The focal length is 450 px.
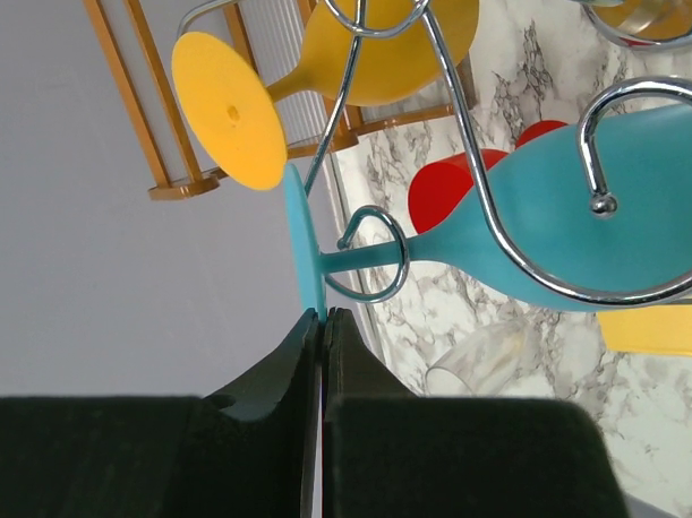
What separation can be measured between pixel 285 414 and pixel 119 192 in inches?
21.85

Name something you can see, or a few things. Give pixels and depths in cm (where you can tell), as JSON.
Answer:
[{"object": "rack wire", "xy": [600, 204]}, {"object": "teal bowl", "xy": [594, 245], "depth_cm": 13.3}]

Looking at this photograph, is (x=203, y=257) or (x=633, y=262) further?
(x=203, y=257)

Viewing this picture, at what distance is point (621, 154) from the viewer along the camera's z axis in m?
0.13

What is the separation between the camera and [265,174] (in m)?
0.21

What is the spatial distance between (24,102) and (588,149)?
56.3 centimetres

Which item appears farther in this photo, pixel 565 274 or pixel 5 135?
pixel 5 135

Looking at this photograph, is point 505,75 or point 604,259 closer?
point 604,259

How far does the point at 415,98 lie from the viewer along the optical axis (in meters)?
0.53

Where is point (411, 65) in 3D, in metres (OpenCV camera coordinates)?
(0.037, -0.110, 0.251)

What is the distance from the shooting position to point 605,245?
0.13 m

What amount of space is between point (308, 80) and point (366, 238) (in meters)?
0.49

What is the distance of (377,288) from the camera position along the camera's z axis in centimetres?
74.8

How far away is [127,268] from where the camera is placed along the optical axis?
55.7 cm

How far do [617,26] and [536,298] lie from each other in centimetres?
30.7

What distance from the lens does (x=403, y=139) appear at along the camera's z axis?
57.6cm

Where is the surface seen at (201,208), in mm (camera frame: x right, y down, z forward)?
(-199, -69, 610)

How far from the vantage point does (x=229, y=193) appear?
633mm
